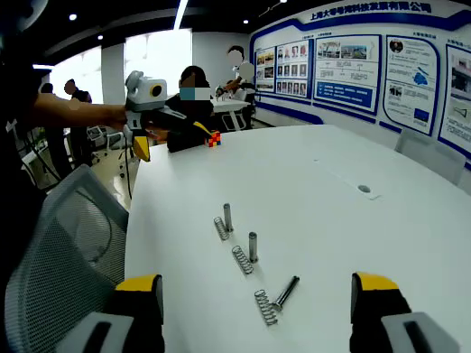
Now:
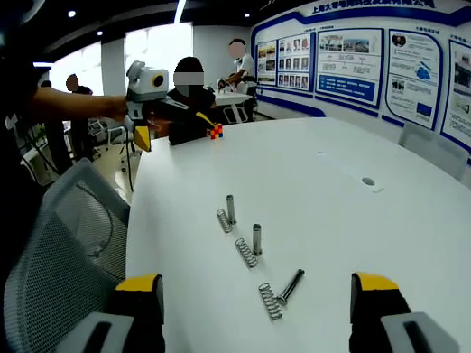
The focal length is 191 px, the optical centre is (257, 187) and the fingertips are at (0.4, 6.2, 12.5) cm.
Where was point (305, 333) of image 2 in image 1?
[300, 338]
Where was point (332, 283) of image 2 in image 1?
[329, 288]
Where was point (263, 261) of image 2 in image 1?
[259, 268]
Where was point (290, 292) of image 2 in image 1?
[286, 298]
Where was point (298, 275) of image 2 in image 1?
[293, 282]
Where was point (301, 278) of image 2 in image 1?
[296, 284]
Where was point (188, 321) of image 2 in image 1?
[188, 330]
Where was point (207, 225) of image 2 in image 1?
[205, 232]
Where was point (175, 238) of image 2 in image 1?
[173, 245]
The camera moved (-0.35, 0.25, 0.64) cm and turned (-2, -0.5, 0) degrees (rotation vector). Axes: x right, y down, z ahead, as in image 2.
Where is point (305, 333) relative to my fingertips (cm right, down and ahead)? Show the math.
Match in image 1: (300, 338)
Lens distortion: too large to triangulate
Depth ~ 17.3 cm
Right of the camera ~ 5.7 cm
Down from the camera ~ 17.5 cm
Offset = (right, down, depth) - fingertips = (5.7, 17.5, 17.3) - (0.4, 6.2, 12.5) = (5.3, 11.3, 4.8) cm
Between the fingers? no
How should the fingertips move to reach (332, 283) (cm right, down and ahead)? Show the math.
Match in image 1: (329, 288)
Lens distortion: too large to triangulate
Depth ~ 23.2 cm
Right of the camera ~ 10.7 cm
Down from the camera ~ 13.8 cm
Offset = (right, down, depth) - fingertips = (10.7, 13.8, 23.2) - (0.4, 6.2, 12.5) = (10.3, 7.6, 10.7) cm
Between the fingers? no
